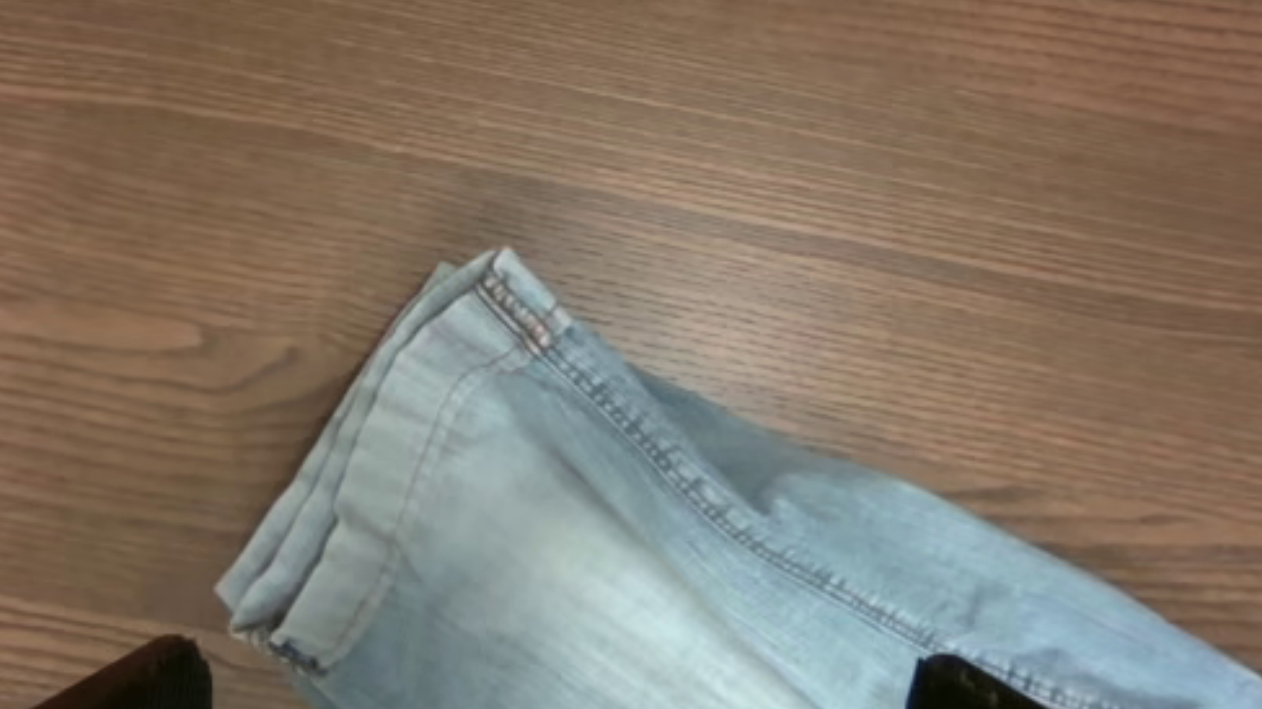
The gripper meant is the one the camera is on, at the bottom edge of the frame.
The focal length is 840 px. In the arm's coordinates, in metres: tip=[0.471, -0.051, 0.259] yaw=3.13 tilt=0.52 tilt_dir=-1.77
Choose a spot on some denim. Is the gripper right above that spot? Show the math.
Denim: pixel (603, 604)
Where the gripper would land: (494, 505)
Offset right in the picture ≈ 0.045 m
Offset up in the picture ≈ -0.039 m
Picture right, in the arm's axes = (cos(yaw), sin(yaw)) = (cos(3.13), sin(3.13)) = (-1.000, 0.012)
Picture up, in the arm's axes = (-sin(yaw), cos(yaw)) = (-0.012, -1.000)
Move = offset right × picture right + offset up × picture up = 0.045 × (-1.000, 0.012) + (-0.039) × (-0.012, -1.000) = (-0.045, 0.040) m
Goal = tip + move = (0.471, -0.051) + (-0.045, 0.040) = (0.426, -0.011) m
Distance to move = √((-0.045)² + 0.040²) = 0.060 m
Lined up (within 0.02 m)? 0.060 ≥ 0.02, so no
